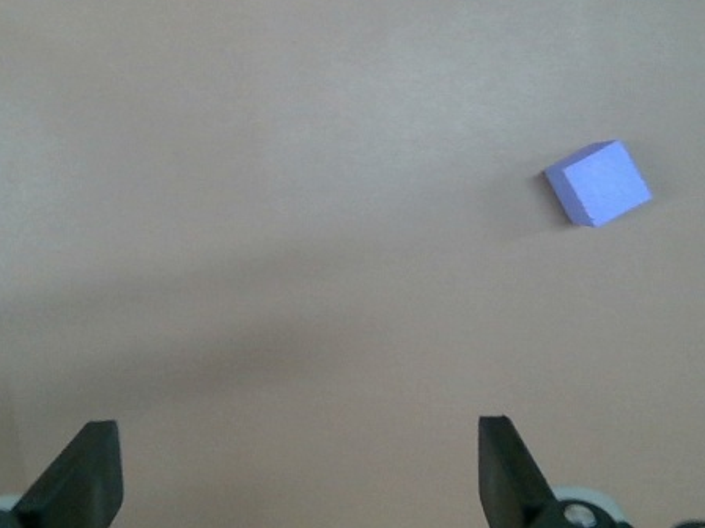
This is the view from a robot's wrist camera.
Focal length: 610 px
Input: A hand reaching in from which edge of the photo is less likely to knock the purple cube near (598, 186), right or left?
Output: Left
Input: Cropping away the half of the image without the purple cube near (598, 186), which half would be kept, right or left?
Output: Right
